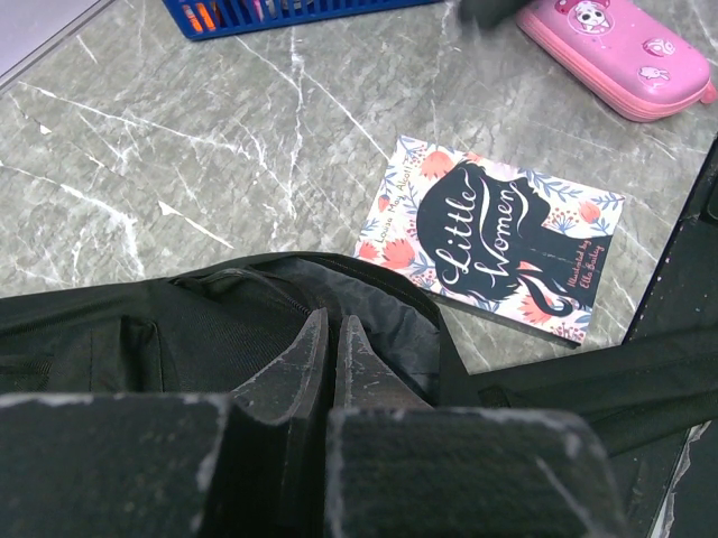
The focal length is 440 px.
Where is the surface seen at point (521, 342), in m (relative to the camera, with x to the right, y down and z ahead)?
(0.135, 0.058, 0.361)

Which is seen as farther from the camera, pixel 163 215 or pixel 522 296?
pixel 163 215

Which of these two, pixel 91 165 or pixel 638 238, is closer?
pixel 638 238

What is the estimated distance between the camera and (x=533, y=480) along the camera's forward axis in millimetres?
30

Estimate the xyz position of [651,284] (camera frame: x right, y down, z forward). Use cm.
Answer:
(25.4, 1.1, 37.6)

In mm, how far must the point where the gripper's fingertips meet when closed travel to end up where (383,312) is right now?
149

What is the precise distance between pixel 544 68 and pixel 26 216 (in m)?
0.571

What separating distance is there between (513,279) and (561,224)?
76 mm

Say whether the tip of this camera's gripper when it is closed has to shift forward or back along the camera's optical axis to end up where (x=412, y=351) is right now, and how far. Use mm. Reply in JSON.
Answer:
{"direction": "forward", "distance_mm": 142}

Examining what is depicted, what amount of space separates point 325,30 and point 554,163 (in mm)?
312

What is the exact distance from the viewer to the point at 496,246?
0.373 meters

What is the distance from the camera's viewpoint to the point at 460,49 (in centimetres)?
50.1

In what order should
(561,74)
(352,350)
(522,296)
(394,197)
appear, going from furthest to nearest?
1. (561,74)
2. (394,197)
3. (522,296)
4. (352,350)

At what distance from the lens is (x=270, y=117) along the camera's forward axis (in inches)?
18.73

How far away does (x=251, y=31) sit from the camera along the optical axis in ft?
1.747

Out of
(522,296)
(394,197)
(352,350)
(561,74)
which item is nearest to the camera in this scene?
(352,350)

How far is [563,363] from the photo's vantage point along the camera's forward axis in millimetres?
344

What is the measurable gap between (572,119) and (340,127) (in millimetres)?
242

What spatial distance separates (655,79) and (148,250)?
20.08 inches

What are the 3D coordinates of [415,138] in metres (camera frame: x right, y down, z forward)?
(0.060, -0.138, 0.452)

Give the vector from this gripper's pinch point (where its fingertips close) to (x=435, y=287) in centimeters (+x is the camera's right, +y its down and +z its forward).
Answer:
(7.1, -0.5, 21.5)

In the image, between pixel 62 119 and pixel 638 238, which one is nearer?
pixel 638 238

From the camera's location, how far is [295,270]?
31.1 cm

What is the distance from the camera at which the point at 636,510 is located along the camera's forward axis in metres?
0.305

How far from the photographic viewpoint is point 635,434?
0.322m

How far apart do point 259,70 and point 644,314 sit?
0.467 meters

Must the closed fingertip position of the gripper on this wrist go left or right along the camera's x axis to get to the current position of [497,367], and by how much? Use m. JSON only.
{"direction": "right", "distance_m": 0.119}
